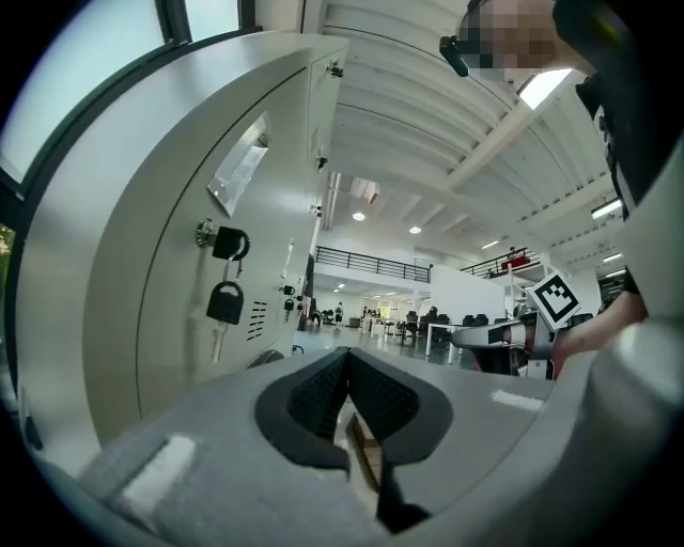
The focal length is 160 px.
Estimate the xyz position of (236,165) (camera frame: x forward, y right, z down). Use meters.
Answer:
(0.104, -0.088, -0.086)

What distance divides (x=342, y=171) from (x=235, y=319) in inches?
80.48

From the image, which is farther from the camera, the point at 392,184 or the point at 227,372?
the point at 392,184

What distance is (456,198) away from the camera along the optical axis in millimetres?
1767

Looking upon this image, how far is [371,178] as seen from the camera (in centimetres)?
178.3

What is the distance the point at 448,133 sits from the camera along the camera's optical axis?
1.205 meters

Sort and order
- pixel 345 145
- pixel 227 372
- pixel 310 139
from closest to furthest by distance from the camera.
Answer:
pixel 227 372
pixel 310 139
pixel 345 145

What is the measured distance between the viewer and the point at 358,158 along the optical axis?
1.637 meters

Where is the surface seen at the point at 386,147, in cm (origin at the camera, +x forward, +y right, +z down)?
(158.1, 48.8, -141.4)

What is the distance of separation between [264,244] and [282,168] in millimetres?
116

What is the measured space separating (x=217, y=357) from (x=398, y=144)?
2177mm

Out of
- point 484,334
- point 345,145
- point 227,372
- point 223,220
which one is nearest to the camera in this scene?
point 223,220

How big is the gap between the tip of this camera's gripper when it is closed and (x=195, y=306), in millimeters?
119

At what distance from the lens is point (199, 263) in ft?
0.294

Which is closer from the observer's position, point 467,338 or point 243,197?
point 243,197

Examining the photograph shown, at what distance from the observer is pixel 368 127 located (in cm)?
137.8

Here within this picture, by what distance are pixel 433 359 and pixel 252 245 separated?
3672 mm

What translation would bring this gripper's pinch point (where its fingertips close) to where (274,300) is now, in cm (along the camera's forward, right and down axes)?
(21.4, -15.7, 1.3)

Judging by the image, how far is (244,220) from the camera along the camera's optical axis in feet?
0.472

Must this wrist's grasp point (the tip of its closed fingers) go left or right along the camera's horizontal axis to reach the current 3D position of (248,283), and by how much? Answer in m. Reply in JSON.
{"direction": "left", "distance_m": 0.128}

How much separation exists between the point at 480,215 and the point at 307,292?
8.834 ft

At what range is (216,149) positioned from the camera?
74 millimetres

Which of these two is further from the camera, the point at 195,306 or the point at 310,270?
the point at 310,270

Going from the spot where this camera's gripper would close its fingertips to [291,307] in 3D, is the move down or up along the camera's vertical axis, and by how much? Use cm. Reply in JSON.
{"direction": "down", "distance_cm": 3.5}

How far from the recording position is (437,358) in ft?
9.257

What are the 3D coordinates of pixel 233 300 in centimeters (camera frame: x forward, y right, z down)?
(8.6, -6.7, 1.9)

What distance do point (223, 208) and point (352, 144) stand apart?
207.6 cm
